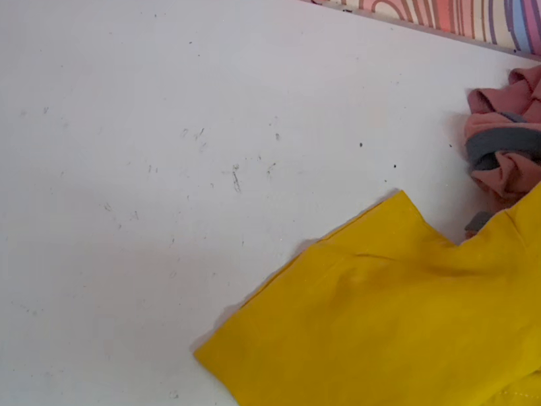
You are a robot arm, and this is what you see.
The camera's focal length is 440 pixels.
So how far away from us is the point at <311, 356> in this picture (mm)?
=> approx. 251 mm
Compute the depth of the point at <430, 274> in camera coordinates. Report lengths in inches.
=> approx. 10.7 in
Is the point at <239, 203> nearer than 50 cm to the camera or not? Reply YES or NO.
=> YES
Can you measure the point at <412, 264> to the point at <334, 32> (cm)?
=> approx. 22.7 cm
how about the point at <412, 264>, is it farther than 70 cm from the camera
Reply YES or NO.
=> NO
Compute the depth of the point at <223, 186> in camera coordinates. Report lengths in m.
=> approx. 0.306 m
